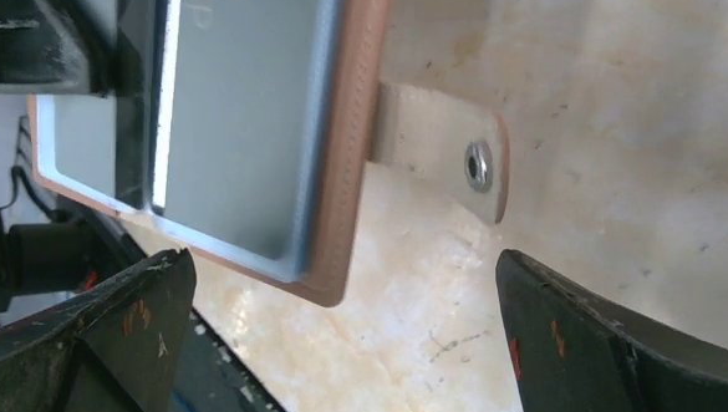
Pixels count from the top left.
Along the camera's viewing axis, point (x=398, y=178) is 239 mm out.
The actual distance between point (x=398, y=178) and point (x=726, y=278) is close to 126 mm.
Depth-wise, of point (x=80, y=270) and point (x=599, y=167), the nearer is point (x=599, y=167).
